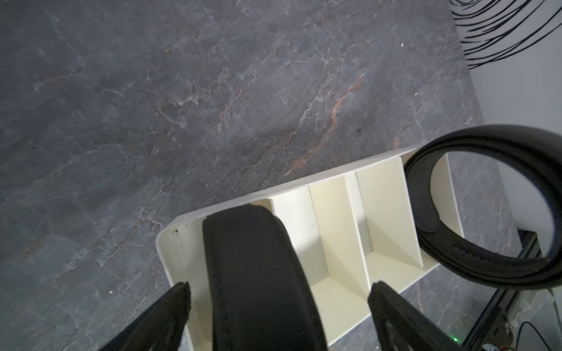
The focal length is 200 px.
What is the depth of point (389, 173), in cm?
20.9
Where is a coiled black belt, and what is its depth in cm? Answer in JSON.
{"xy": [465, 259], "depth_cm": 18.9}
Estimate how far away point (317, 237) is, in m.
0.232
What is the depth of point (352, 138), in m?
0.261
